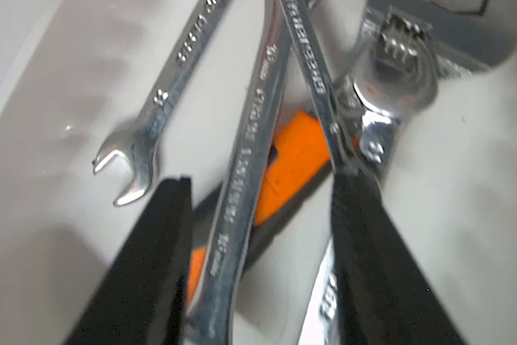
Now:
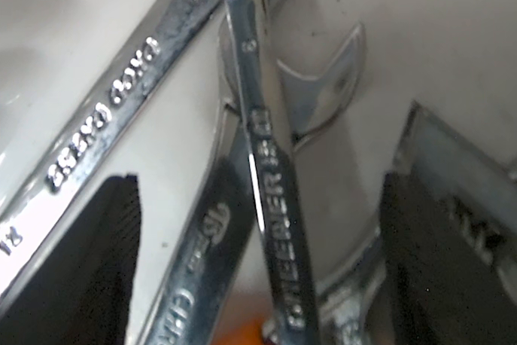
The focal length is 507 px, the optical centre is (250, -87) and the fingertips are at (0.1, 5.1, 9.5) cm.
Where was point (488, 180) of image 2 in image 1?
[408, 2]
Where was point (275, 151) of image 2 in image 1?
[296, 8]
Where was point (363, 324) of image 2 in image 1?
[358, 92]
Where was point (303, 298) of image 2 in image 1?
[322, 78]
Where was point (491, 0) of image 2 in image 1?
out of view
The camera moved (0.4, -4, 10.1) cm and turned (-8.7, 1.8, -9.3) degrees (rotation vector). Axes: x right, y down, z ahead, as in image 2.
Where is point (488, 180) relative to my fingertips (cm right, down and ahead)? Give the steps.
Same point in image 1: (408, 2)
Lens distortion: small
Without the rotation = (408, 2) rotated by (8.7, -1.8, 9.3) degrees = (378, -54)
Disparity in y = -54 - 180 = -234 px
Pixels from centre = -54 - (-87) = 33 px
Depth = (focal length · move down - pixels from centre · move ahead) / disparity = (507 · (-4) - 33 · 10.1) / (-234) = (-2028 - 333.3) / (-234) = -2361.3 / (-234) = 10.1 cm
Right of the camera ≈ 4.7 cm
Down from the camera ≈ 5.0 cm
From the fingertips = (right, down, depth) - fingertips = (4.7, 5.0, 10.1) - (0.1, 5.1, 9.5) = (4.6, -0.1, 0.6) cm
If I closed now, would that point be between the fingertips? maybe
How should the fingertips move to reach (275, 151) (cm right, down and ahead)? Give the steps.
Same point in image 1: (296, 8)
Lens distortion: small
Without the rotation = (296, 8) rotated by (8.7, -1.8, 9.3) degrees = (270, -65)
Disparity in y = -65 - 151 = -216 px
Pixels from centre = -65 - (-87) = 22 px
Depth = (focal length · move down - pixels from centre · move ahead) / disparity = (507 · (-4) - 22 · 10.1) / (-216) = (-2028 - 222.2) / (-216) = -2250.2 / (-216) = 10.4 cm
Right of the camera ≈ 0.5 cm
Down from the camera ≈ 4.5 cm
From the fingertips = (right, down, depth) - fingertips = (0.5, 4.5, 10.4) - (0.1, 5.1, 9.5) = (0.4, -0.6, 0.9) cm
If I closed now, would that point be between the fingertips? maybe
